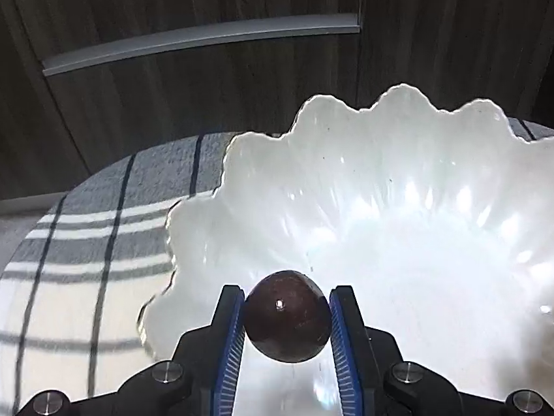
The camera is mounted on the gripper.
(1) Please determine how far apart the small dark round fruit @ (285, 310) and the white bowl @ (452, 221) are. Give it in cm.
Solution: 19.8
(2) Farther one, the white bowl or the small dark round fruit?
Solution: white bowl
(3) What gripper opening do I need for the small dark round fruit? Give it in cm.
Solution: 2.7
